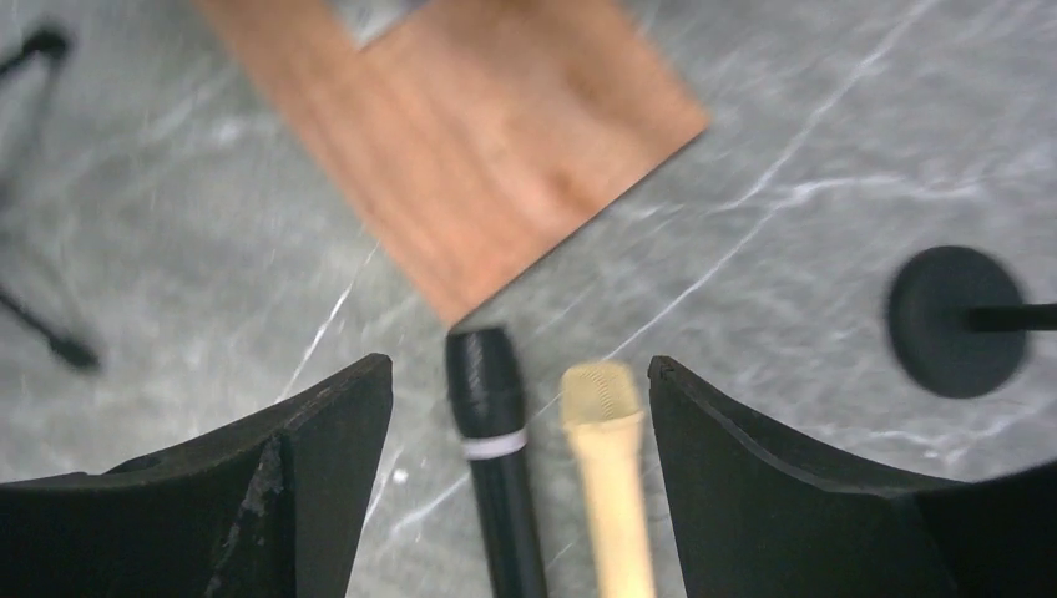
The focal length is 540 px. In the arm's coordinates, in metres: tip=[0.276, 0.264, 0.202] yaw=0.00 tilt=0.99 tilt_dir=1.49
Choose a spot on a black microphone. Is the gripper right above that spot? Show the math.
Black microphone: pixel (486, 395)
Where the gripper would land: (494, 362)
Offset right in the picture ≈ -0.004 m
Offset up in the picture ≈ -0.018 m
Picture right, in the arm's axes = (cos(yaw), sin(yaw)) = (cos(0.00), sin(0.00)) = (1.000, 0.000)
Picture up, in the arm's axes = (-sin(yaw), cos(yaw)) = (0.000, 1.000)
Move = offset right * picture right + offset up * picture up = -0.004 * (1.000, 0.000) + (-0.018) * (0.000, 1.000) = (-0.004, -0.018) m
New position = tip + move = (0.276, 0.264) + (-0.004, -0.018) = (0.272, 0.246) m
Distance to move = sqrt((-0.004)^2 + (-0.018)^2) = 0.018 m
Lined up (within 0.02 m)? 0.018 < 0.02, so yes
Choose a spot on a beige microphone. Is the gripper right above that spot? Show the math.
Beige microphone: pixel (600, 395)
Where the gripper would land: (494, 362)
Offset right in the picture ≈ 0.059 m
Offset up in the picture ≈ -0.018 m
Picture right, in the arm's axes = (cos(yaw), sin(yaw)) = (cos(0.00), sin(0.00)) = (1.000, 0.000)
Picture up, in the arm's axes = (-sin(yaw), cos(yaw)) = (0.000, 1.000)
Move = offset right * picture right + offset up * picture up = 0.059 * (1.000, 0.000) + (-0.018) * (0.000, 1.000) = (0.059, -0.018) m
New position = tip + move = (0.276, 0.264) + (0.059, -0.018) = (0.335, 0.246) m
Distance to move = sqrt(0.059^2 + (-0.018)^2) = 0.062 m
Lined up (within 0.02 m)? 0.062 >= 0.02, so no
